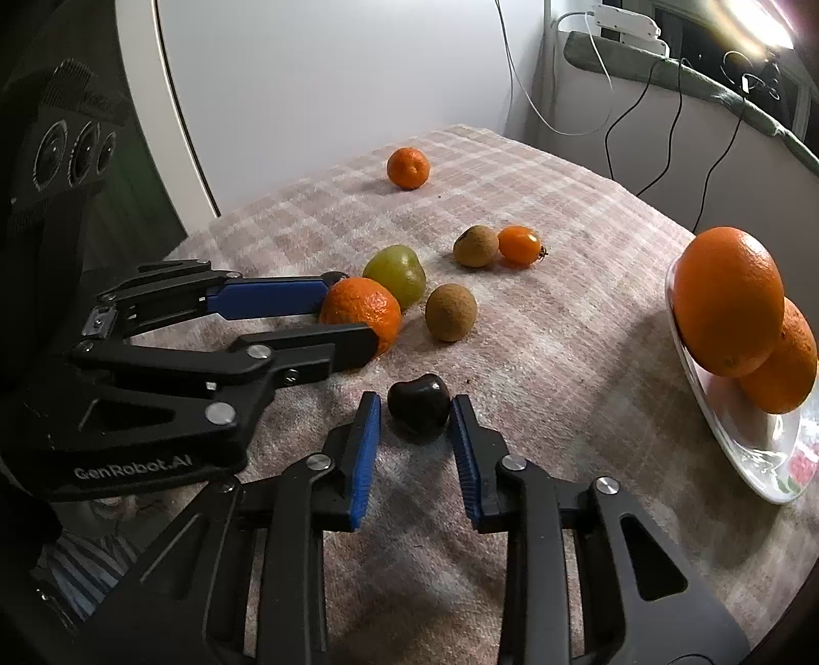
estimated depth of the small dark fruit - 12 centimetres.
